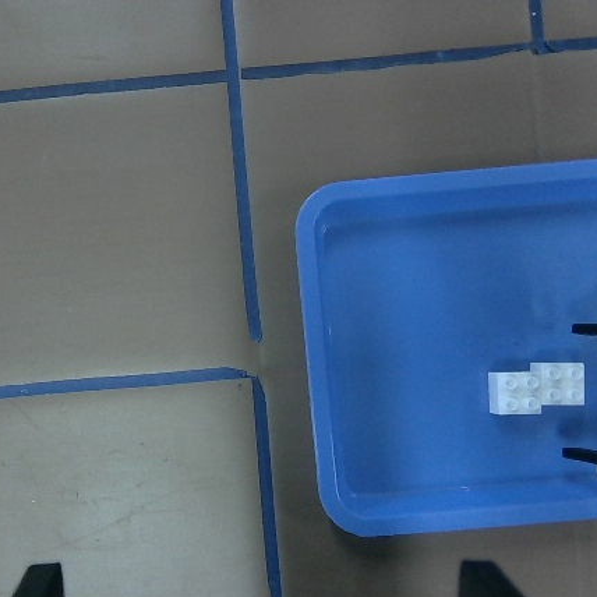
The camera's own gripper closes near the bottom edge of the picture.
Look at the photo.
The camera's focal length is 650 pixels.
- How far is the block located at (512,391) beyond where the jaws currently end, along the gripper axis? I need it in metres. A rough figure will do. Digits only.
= 0.33
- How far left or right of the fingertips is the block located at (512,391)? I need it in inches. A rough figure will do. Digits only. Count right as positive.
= 8
